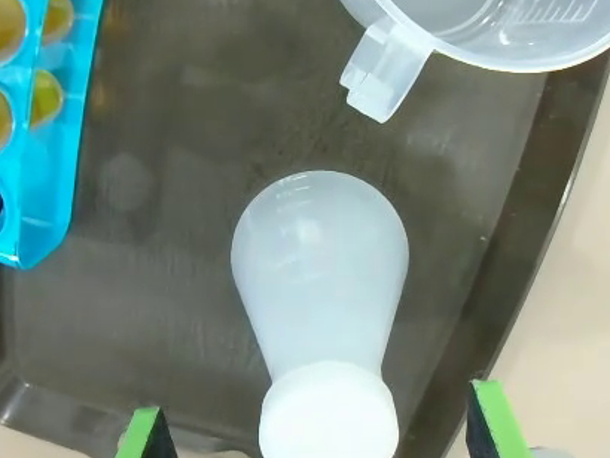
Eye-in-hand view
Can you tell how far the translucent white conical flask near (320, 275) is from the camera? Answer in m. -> 0.182m.
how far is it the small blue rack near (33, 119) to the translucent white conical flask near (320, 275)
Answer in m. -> 0.130m.
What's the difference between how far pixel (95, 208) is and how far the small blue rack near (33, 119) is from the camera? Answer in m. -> 0.065m.
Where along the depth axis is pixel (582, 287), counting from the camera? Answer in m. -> 0.281m.
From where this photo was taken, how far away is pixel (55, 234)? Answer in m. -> 0.245m.
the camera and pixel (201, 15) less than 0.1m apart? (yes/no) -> No.
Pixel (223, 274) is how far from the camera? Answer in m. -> 0.274m.
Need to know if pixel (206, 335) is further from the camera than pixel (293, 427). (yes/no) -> Yes.
